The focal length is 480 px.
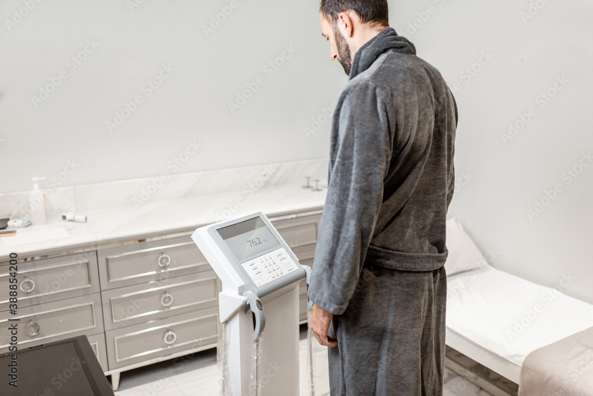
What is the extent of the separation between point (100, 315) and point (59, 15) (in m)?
1.51

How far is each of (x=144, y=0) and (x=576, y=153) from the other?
2380 mm

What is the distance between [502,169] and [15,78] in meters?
2.62

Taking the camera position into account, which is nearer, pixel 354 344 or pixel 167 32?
pixel 354 344

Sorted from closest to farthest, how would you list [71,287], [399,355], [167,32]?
[399,355]
[71,287]
[167,32]

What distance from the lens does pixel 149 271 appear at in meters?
2.28

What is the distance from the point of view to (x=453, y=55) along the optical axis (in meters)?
2.87

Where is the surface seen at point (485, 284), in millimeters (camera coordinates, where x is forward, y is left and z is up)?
(2576, -1018, -467)

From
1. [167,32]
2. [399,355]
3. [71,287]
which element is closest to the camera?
[399,355]

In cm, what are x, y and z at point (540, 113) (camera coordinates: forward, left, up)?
(247, -126, 44)

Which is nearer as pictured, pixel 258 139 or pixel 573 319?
pixel 573 319

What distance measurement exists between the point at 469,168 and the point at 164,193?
6.05 ft

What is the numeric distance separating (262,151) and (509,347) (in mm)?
1854

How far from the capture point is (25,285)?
2.03m

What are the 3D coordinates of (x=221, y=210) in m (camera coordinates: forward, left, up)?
(2.60, 0.41, -0.07)

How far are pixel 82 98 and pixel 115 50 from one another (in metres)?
0.32

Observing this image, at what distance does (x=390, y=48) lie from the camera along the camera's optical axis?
1264mm

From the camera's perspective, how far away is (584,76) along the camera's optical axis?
7.43 ft

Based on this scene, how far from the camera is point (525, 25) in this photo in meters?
2.47

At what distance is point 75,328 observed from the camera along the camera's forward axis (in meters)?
2.16

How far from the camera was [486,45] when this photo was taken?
2.68 m

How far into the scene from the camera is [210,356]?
2639 mm

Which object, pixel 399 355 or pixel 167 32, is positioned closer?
pixel 399 355
